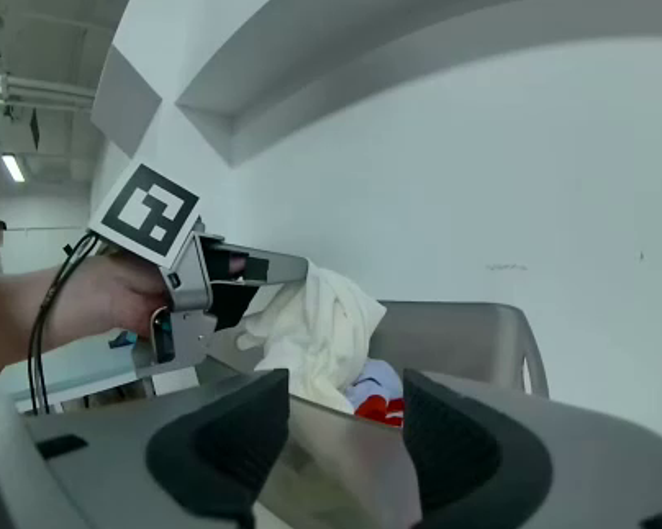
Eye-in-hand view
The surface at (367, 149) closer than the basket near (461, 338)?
no
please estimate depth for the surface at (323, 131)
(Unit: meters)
Somewhere near 0.417 m.
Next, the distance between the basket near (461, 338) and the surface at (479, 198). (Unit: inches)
~7.2 in
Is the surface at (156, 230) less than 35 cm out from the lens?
yes
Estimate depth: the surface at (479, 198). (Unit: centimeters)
The surface at (479, 198) sits about 28.0 cm away.
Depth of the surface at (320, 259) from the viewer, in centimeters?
It's 45.0 cm away.
